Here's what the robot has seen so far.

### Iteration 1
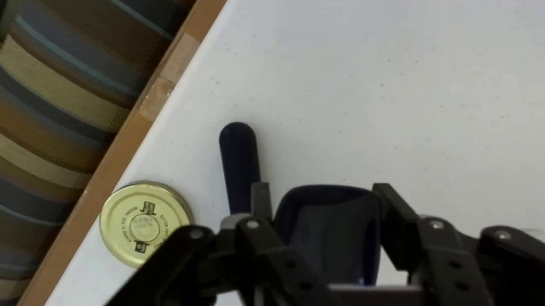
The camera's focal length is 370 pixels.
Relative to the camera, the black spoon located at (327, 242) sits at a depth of 6.5 inches.
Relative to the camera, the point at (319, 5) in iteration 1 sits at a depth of 9.2 inches.
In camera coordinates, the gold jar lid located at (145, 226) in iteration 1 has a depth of 10.2 inches.

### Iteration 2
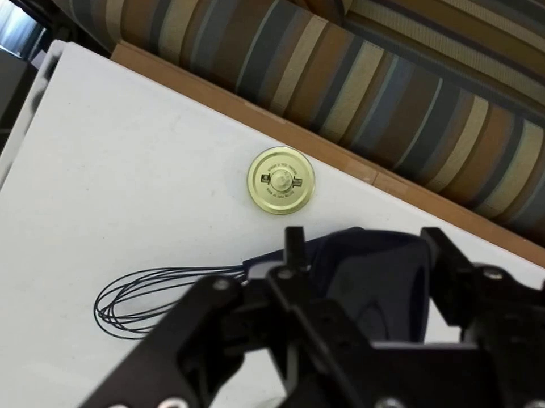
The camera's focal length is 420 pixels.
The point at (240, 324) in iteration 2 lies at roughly 4.5 inches from the camera.
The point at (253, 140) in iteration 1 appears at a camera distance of 9.5 inches.
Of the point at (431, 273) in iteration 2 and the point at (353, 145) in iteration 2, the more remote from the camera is the point at (353, 145) in iteration 2.
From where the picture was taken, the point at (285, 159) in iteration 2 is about 16.2 inches away.
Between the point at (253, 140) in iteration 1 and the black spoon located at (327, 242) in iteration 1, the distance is 3.9 inches.
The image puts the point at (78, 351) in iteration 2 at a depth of 16.8 inches.
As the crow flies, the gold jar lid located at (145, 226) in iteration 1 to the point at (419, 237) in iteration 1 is 7.8 inches.
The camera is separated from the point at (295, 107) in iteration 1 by 9.8 inches.
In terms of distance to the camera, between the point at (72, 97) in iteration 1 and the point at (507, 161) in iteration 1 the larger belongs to the point at (72, 97) in iteration 1.
